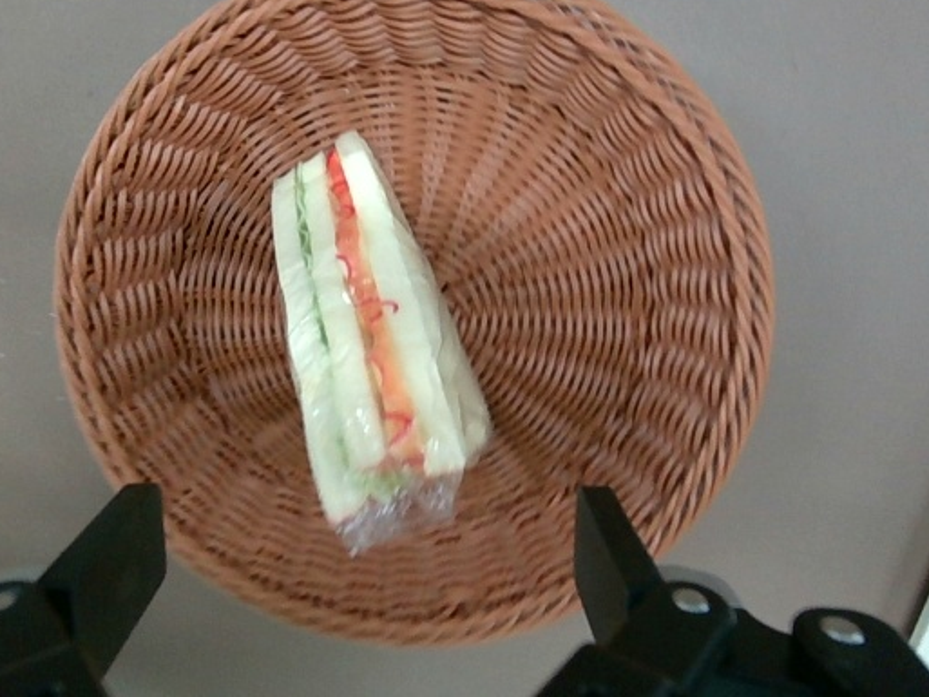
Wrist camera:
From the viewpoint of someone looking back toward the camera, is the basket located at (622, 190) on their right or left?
left
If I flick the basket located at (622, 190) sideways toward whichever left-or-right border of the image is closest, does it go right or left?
right
